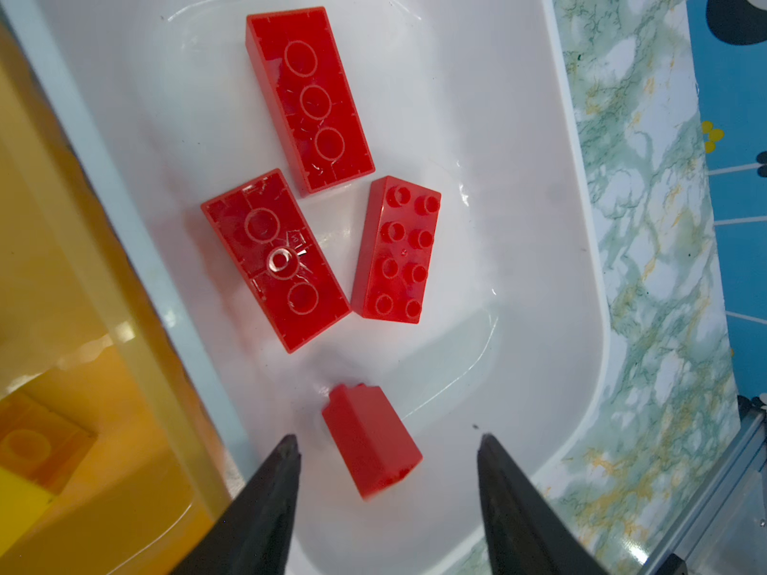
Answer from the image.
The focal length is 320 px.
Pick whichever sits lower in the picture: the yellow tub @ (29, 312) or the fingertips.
The fingertips.

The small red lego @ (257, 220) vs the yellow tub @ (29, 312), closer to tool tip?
The small red lego.

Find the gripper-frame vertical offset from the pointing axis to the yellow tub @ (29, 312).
Up 23 mm.

